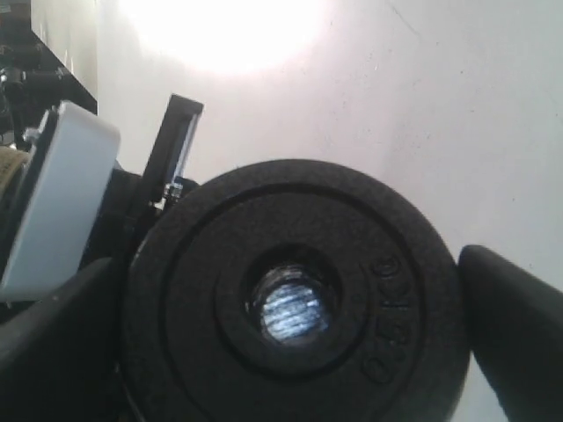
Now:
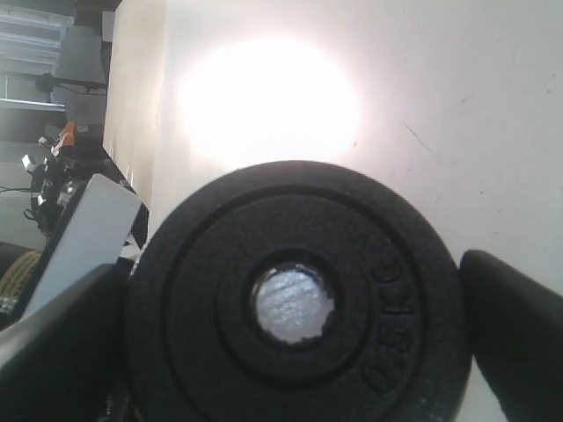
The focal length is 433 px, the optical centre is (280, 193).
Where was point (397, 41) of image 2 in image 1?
out of view
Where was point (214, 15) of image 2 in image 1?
out of view
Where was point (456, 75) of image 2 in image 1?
out of view
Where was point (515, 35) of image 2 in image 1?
out of view
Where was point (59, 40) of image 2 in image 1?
out of view
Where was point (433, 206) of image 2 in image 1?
[412, 90]
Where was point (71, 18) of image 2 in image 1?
out of view
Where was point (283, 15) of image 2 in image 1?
out of view
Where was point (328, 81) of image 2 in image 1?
out of view
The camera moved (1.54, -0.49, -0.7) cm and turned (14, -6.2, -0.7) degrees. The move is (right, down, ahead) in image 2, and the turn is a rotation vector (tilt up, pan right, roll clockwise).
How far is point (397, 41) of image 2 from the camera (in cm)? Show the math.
Same point in image 1: out of view, so can't triangulate
Depth ≈ 31.9 cm
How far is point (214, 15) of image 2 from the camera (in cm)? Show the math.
Same point in image 1: out of view, so can't triangulate
Depth ≈ 69.7 cm
